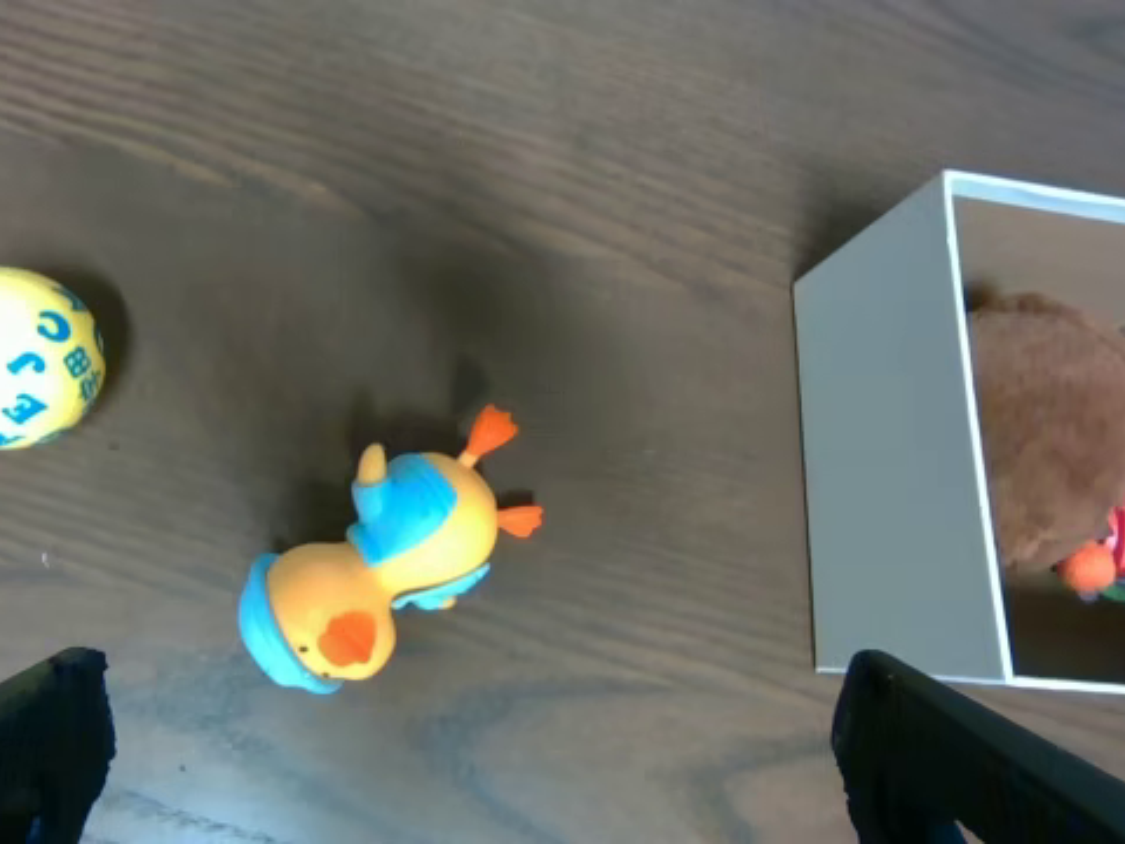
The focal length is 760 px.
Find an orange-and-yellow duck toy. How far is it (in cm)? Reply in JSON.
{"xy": [329, 589], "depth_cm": 25.7}
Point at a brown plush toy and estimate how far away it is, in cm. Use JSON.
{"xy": [1058, 371], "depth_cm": 29.2}
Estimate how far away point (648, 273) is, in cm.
36.9
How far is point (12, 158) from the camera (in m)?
0.33
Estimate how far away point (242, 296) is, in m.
0.33
